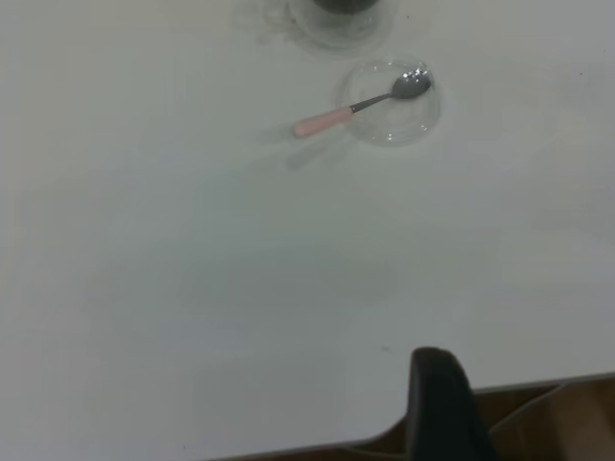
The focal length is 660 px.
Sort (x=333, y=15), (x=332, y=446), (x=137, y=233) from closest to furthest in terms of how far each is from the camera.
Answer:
1. (x=332, y=446)
2. (x=137, y=233)
3. (x=333, y=15)

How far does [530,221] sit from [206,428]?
0.952 ft

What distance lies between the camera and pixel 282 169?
1.775ft

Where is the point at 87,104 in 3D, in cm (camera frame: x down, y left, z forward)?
(-10.8, 18.9, 57.0)

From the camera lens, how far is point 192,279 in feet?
1.64

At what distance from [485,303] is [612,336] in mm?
91

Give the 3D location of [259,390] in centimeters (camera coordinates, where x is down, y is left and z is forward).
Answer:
(11.3, 3.4, 46.2)

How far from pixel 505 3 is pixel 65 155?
416mm

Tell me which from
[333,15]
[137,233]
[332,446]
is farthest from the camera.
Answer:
[333,15]

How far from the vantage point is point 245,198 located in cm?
53.0

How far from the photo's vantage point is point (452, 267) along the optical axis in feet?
1.65

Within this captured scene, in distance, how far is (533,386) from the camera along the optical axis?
1.526ft

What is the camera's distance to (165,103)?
1.872ft

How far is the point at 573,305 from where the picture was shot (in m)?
0.49

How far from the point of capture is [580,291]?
49.3 cm

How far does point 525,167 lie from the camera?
1.774ft

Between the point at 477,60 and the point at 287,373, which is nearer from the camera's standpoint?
the point at 287,373

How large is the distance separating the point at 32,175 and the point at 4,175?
2.2cm

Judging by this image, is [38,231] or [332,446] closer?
[332,446]

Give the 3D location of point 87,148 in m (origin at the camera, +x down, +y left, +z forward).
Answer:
(-0.068, 0.182, 0.550)

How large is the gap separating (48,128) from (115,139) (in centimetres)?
5.8

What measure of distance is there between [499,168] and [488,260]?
0.08m
